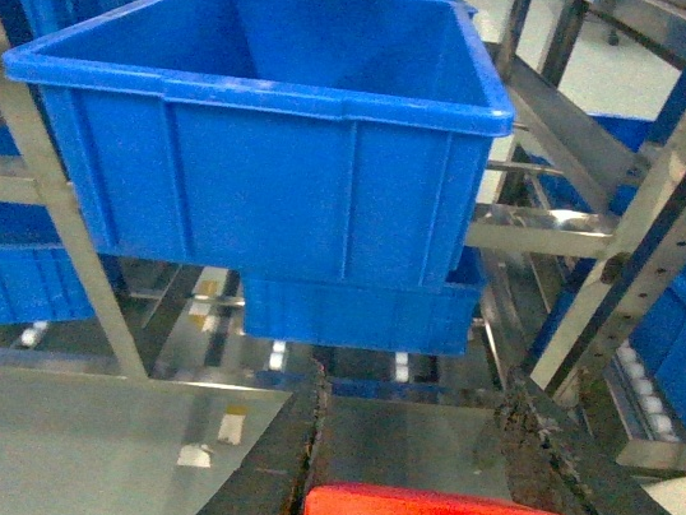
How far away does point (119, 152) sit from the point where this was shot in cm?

approx. 39.2cm

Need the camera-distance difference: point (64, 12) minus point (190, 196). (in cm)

approx. 41.2cm

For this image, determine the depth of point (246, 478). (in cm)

approx. 6.4cm

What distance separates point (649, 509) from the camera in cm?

approx. 6.2cm

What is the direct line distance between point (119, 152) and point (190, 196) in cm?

approx. 5.9cm

